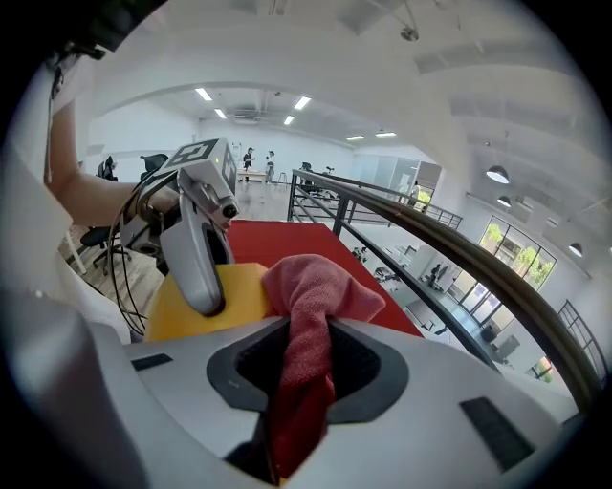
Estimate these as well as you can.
Prompt: From the camera, how far is the spot at pixel (259, 281)? In centimetres, please.
Response: 11.1

Prompt: Do you think the spot at pixel (229, 274) or the spot at pixel (385, 296) is closer to the camera?
Response: spot at pixel (229, 274)

Prompt: How far apart are the spot at pixel (385, 296) and the spot at pixel (229, 274) in real space, point to point? In centimetres, please.
Response: 43.8

